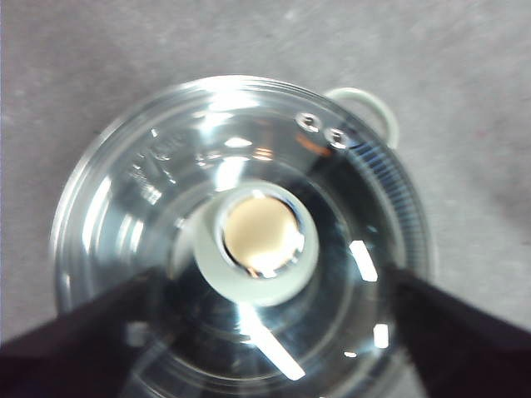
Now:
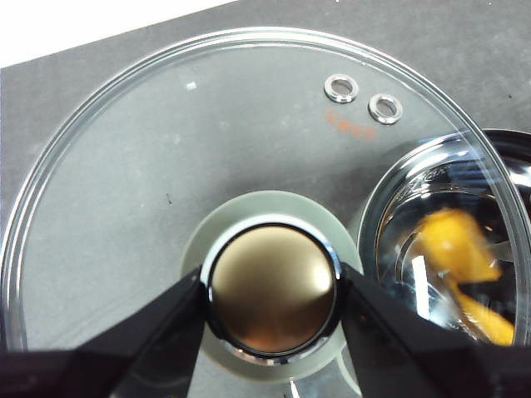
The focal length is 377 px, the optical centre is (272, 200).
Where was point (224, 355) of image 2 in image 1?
moved
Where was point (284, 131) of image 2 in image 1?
[14, 124]
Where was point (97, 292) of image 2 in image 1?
out of view
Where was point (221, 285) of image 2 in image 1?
moved
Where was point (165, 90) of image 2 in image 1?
out of view
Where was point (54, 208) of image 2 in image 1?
out of view
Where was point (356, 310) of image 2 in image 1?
on the gripper
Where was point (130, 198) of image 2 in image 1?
out of view
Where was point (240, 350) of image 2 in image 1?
moved
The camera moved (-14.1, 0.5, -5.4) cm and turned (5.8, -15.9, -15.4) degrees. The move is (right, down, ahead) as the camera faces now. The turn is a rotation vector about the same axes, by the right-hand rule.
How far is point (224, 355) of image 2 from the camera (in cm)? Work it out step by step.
Match in image 1: it moved, so can't triangulate
Depth ≈ 12.0 cm
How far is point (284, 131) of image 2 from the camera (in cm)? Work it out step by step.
Match in image 1: (14, 124)
Lens distortion: small
Without the rotation = (14, 124) rotated by (-5.8, 15.9, 15.4) degrees = (168, 126)
Parallax in x = 168 − 284 = -116 px
Pixels from centre = 168 − 272 = -104 px
Depth = (focal length × move right − pixels from centre × move ahead) / parallax = (377 × (-14.1) − (-104) × (-5.4)) / (-116) = (-5315.7 − 561.6) / (-116) = -5877.3 / (-116) = 50.7 cm
